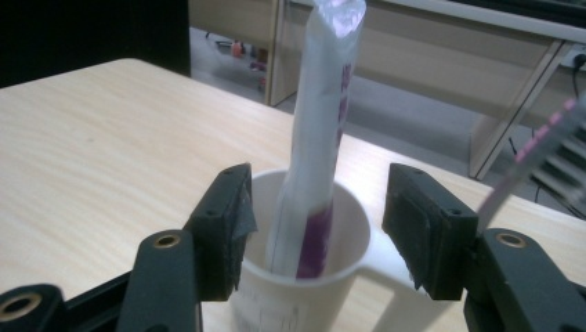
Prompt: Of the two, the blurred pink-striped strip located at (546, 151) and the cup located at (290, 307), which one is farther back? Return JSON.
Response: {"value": "cup"}

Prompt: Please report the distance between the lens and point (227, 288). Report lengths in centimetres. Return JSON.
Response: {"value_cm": 7.3}

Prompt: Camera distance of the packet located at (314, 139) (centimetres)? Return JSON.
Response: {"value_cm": 7.9}

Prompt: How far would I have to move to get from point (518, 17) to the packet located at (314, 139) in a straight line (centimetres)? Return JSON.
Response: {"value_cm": 137.5}

